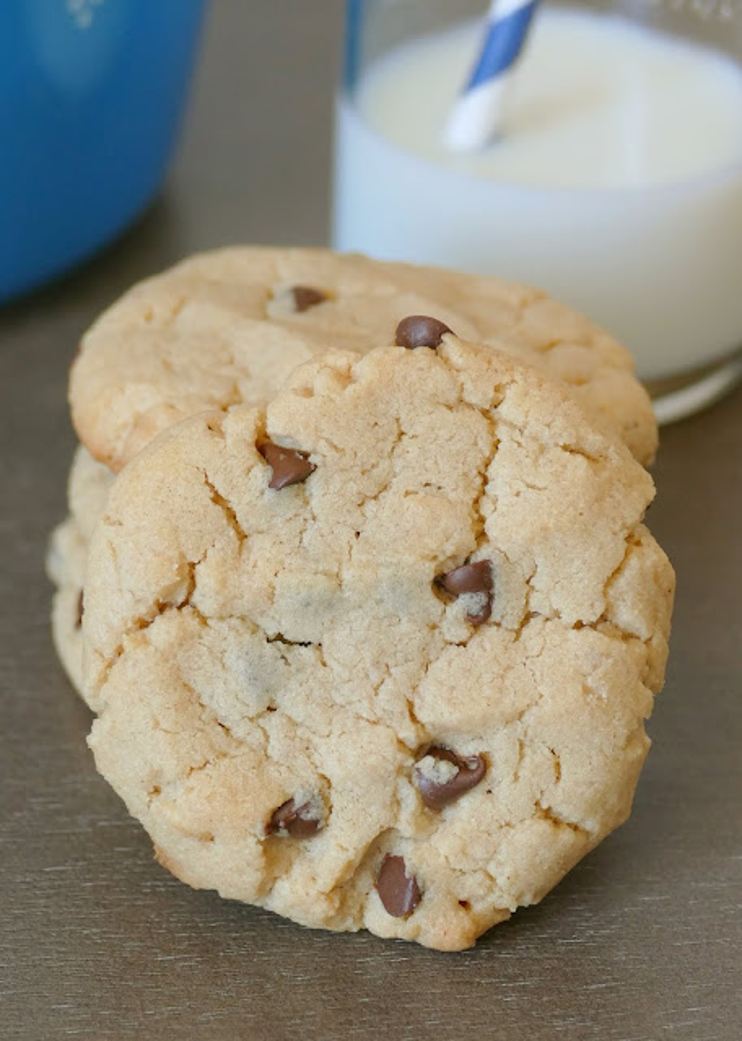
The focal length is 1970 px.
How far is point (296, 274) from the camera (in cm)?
28.2
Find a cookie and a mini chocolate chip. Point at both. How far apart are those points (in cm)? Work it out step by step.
Cookie: pixel (381, 640), depth ≈ 23.6 cm
Mini chocolate chip: pixel (453, 783), depth ≈ 23.4 cm
Offset across the image ≈ 1.9 cm
Depth offset = 23.6 - 23.4 = 0.2 cm
Total distance = sqrt(offset across the image^2 + depth offset^2) = sqrt(1.9^2 + 0.2^2) = 1.9 cm
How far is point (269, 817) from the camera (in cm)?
23.3
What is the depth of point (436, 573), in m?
0.23
